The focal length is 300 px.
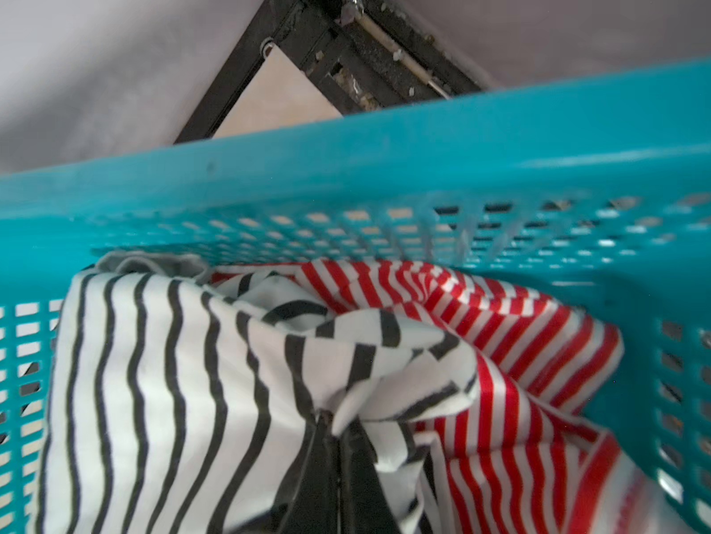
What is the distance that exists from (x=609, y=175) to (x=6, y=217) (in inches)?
5.97

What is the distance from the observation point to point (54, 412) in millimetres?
120

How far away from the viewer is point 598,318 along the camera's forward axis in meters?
0.130

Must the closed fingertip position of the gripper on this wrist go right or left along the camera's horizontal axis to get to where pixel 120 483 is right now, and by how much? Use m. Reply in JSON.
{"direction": "left", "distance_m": 0.088}

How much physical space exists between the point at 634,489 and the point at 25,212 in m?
0.194

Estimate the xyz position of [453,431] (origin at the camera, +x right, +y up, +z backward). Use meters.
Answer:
(0.042, -0.066, -0.135)

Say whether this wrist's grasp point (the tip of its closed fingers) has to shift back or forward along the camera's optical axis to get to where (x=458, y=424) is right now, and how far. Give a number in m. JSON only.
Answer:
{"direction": "forward", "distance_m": 0.038}

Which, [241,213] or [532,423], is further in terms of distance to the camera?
[532,423]

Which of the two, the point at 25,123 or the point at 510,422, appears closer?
the point at 510,422

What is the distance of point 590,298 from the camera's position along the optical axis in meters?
0.131

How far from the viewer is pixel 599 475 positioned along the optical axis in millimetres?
100

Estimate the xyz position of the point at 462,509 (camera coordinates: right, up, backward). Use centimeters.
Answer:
(4.5, -9.6, -13.4)

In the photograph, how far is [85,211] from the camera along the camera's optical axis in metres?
0.077

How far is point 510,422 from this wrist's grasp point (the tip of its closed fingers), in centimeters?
7.7

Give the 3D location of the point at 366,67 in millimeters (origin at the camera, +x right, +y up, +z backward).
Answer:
(6, 117, -183)

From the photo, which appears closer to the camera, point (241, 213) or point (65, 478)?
point (241, 213)

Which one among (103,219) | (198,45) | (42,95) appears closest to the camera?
(103,219)

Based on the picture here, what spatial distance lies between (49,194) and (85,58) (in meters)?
0.143

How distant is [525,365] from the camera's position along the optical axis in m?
0.134

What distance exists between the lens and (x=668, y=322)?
0.382 ft

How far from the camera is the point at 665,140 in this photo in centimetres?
4.3

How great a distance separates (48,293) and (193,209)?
0.567 feet

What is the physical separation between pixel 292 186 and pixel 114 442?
129 mm

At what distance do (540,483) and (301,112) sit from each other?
0.631 ft

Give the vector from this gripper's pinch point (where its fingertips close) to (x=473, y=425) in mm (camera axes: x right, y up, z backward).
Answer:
(56, -16, -36)

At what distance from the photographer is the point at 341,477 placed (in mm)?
69

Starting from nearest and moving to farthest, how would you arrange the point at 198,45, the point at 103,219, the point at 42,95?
the point at 103,219 → the point at 42,95 → the point at 198,45
